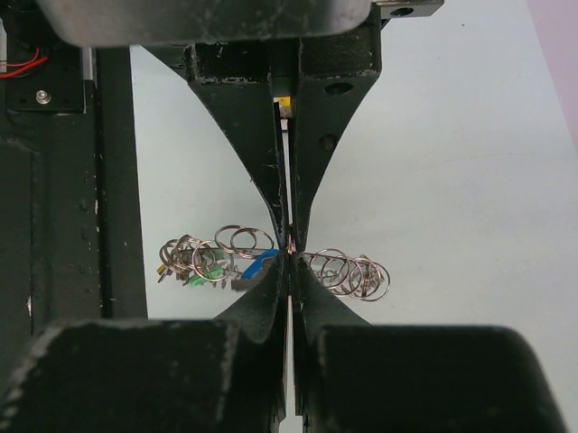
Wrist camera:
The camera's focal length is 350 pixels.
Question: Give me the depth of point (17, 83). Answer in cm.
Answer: Around 37.6 cm.

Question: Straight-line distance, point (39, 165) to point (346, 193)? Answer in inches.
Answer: About 13.7 in, straight-line.

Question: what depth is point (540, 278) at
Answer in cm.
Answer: I'd say 51.4 cm.

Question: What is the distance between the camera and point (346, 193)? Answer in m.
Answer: About 0.461 m.

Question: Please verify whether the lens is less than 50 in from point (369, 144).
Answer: Yes

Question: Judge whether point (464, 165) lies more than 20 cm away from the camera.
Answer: Yes

